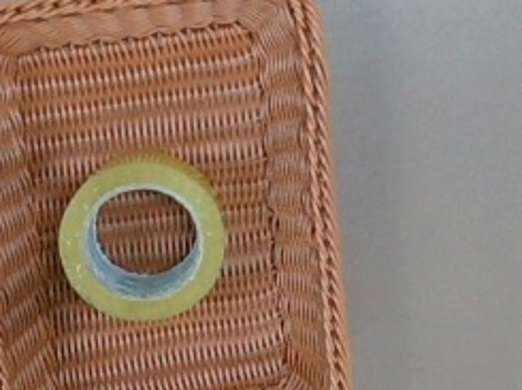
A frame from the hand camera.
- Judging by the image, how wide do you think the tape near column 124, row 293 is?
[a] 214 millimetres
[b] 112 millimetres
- b
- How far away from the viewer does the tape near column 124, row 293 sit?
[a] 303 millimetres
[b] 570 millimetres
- b
